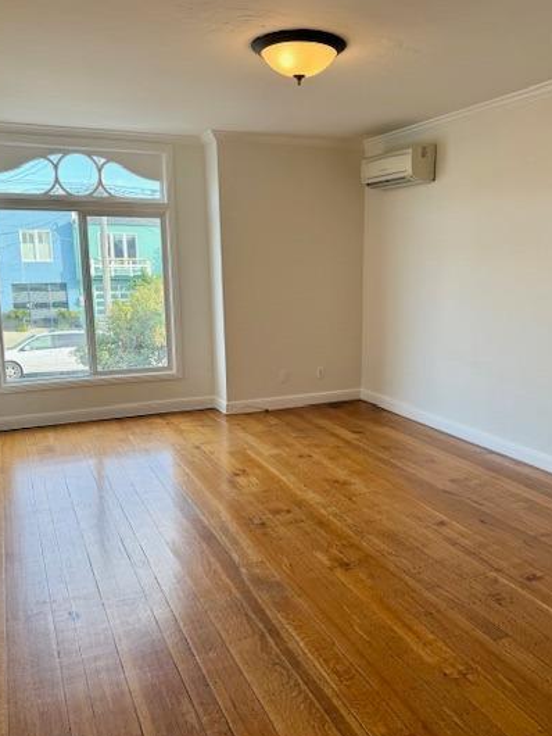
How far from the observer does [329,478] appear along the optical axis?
3995 millimetres

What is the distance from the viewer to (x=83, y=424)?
5411 mm

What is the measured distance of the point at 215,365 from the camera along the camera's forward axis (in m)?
5.89

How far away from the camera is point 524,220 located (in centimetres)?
405

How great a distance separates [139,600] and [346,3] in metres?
2.72

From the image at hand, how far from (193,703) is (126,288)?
13.7 ft

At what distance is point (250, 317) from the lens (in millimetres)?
5588

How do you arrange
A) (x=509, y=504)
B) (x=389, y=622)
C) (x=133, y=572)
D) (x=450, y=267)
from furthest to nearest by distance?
(x=450, y=267) → (x=509, y=504) → (x=133, y=572) → (x=389, y=622)

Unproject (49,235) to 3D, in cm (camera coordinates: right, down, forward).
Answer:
(-196, -115, 521)

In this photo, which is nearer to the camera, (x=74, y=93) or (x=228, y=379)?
(x=74, y=93)

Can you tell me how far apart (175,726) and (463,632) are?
3.75 feet

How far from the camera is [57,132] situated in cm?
501

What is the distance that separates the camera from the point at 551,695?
6.36ft

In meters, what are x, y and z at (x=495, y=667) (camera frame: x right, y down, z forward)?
(0.79, 1.07, 2.08)

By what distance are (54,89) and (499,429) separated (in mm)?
3874

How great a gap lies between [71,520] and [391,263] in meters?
3.60

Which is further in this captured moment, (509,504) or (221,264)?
(221,264)

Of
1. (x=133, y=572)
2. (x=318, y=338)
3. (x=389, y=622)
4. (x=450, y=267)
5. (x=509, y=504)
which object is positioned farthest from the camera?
(x=318, y=338)

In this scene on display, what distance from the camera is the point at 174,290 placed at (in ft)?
18.5

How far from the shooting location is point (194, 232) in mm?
5640

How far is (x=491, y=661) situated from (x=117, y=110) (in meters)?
4.21

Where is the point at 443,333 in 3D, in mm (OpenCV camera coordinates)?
(1402, -284, 4932)

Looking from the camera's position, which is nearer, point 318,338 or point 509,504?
point 509,504
